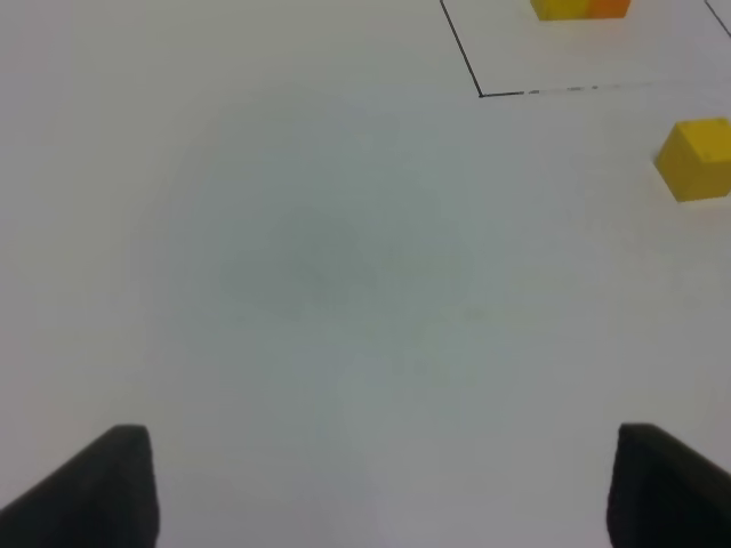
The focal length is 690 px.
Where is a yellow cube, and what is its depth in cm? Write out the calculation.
Position in the image: (693, 160)
Opposite edges: (693, 121), (693, 199)
Apparent size = 199 - 121 = 78 px
True size ≈ 4.9 cm
Distance = focal length · true size / apparent size = 690 · 4.9 / 78 = 43.3 cm
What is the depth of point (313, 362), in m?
0.376
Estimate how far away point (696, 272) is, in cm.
41.8
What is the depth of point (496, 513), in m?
0.333
